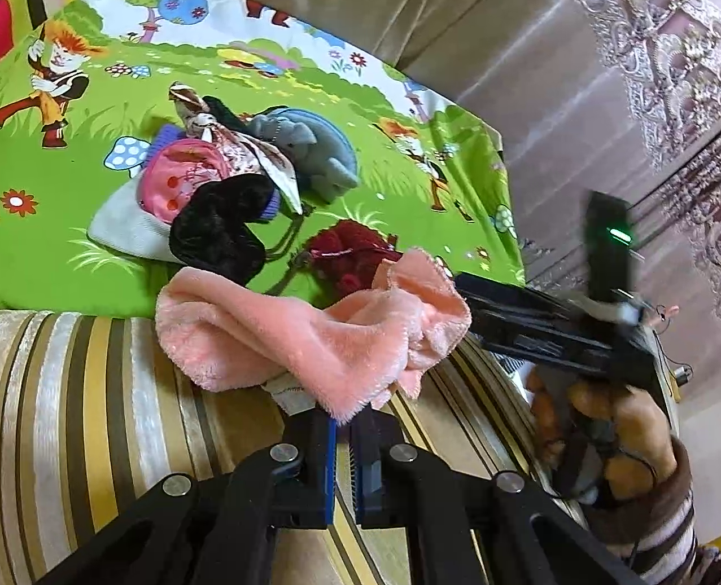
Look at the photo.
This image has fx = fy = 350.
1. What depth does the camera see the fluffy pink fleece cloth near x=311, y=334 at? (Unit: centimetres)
12
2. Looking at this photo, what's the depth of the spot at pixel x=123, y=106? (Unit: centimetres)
27
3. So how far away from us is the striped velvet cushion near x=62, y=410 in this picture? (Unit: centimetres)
10
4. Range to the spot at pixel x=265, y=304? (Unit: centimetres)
11
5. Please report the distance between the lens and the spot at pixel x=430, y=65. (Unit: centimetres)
71
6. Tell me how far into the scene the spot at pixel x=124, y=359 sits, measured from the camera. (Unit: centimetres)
13
